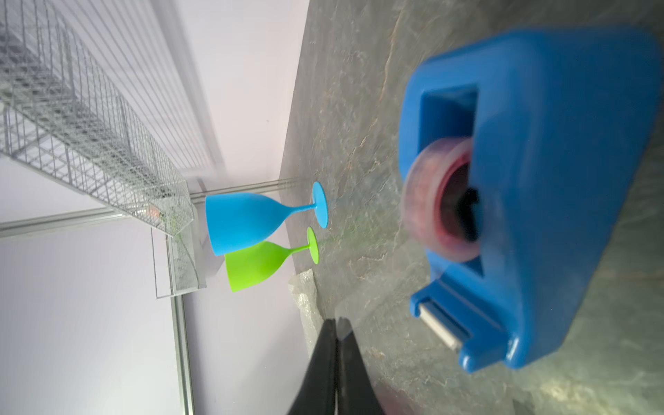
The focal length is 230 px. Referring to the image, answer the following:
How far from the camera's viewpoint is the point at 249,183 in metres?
0.88

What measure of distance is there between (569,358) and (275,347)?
858mm

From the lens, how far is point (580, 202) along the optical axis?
0.222ft

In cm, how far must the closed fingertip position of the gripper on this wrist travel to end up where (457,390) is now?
13.0

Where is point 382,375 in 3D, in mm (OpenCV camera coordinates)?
(58, 191, 276)

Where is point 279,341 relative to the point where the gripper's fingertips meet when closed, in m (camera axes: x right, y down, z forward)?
(-0.186, 0.397, 0.708)

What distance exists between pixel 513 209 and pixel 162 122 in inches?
24.09

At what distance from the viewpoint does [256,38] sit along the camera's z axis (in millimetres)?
360

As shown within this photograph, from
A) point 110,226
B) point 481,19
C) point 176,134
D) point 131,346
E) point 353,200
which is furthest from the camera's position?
point 110,226

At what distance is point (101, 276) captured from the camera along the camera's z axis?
72.9 centimetres

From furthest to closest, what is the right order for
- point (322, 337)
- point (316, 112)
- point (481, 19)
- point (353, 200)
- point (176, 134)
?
point (176, 134)
point (316, 112)
point (353, 200)
point (481, 19)
point (322, 337)

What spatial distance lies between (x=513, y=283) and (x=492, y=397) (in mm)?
106

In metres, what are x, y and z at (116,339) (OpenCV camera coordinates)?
(-0.651, 0.383, 0.695)

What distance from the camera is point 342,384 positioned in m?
0.07

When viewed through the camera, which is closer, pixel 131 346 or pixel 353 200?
pixel 353 200

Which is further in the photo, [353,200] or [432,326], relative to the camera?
[353,200]

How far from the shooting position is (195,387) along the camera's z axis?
71.6 cm

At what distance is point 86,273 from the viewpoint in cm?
72.3

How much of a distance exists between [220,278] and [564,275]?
90.4cm

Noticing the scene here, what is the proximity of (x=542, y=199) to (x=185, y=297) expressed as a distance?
3.107 feet

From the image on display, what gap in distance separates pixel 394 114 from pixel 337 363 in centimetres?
15.5

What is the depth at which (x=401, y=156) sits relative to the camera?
10.1cm

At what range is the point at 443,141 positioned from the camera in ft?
0.26

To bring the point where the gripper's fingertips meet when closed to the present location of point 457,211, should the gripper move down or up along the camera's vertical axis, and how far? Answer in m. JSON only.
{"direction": "up", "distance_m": 0.048}

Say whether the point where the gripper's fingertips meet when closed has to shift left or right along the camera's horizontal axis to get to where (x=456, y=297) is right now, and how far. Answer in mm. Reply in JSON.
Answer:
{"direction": "right", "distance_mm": 57}

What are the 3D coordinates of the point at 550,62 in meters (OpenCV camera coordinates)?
(0.050, -0.030, 0.054)

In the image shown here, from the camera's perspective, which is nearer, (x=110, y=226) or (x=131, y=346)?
(x=131, y=346)
